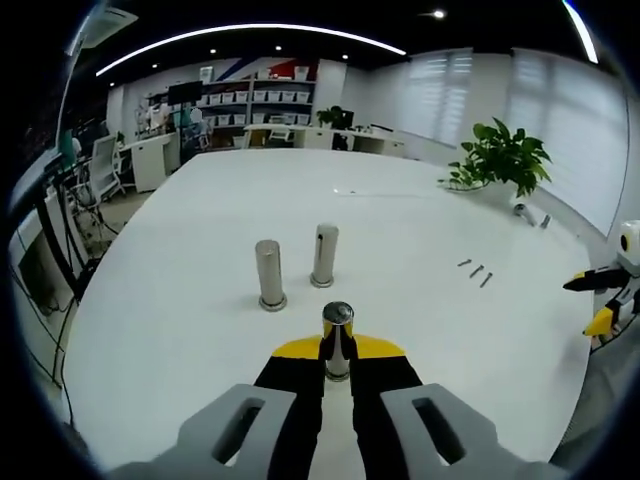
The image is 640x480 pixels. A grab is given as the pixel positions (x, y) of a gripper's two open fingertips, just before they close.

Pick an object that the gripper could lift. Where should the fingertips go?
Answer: [[296, 255], [349, 252]]

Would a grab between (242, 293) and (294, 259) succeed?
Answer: Yes

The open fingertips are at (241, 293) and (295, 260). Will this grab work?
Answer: Yes

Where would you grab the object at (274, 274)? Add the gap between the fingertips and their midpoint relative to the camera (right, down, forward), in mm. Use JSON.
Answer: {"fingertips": [[249, 297], [287, 256]], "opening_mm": 59, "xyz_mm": [-55, 26, 174]}

